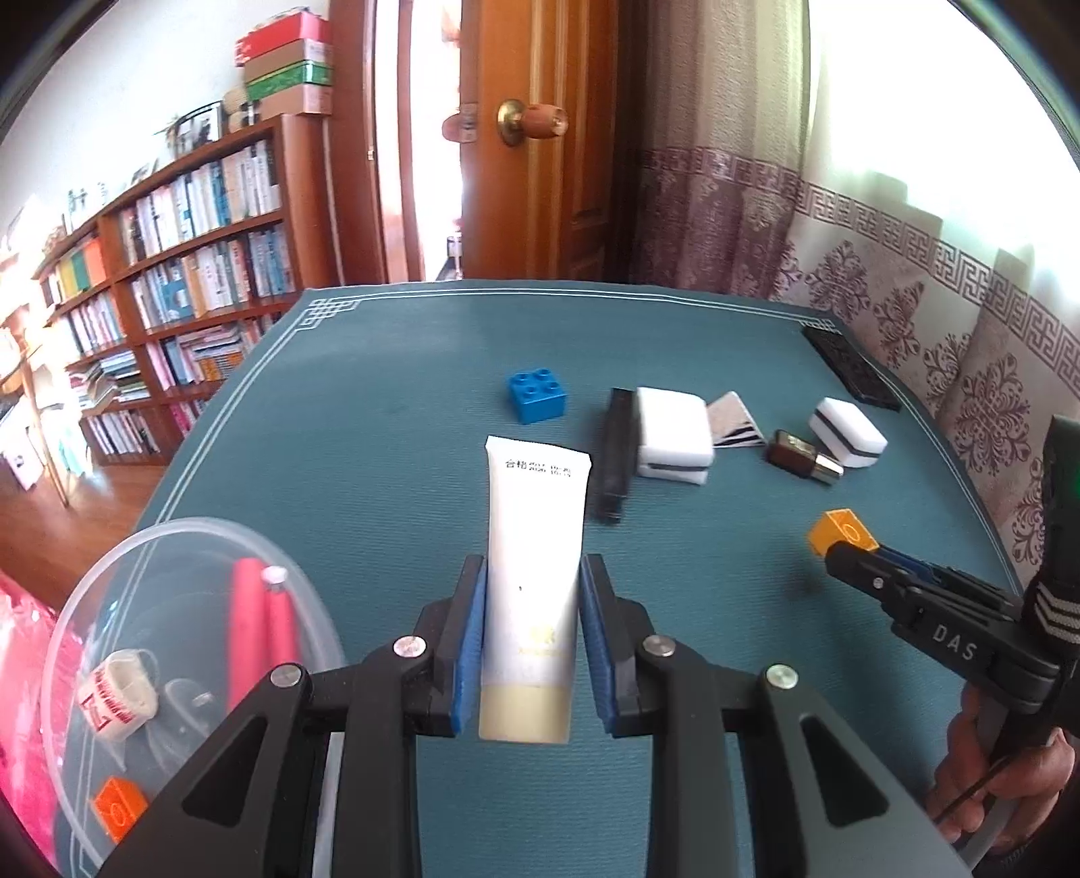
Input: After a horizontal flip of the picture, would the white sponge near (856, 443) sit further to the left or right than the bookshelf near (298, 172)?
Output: left
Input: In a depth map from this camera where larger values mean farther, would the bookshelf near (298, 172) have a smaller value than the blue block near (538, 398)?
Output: no
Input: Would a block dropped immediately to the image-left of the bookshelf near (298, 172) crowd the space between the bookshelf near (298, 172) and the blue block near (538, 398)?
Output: no
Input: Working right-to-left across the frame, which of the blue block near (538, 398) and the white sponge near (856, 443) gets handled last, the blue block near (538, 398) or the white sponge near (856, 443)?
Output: the blue block
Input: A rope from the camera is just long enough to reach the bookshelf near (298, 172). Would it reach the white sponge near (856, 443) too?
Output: yes
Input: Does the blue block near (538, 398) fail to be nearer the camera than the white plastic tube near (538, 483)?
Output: yes
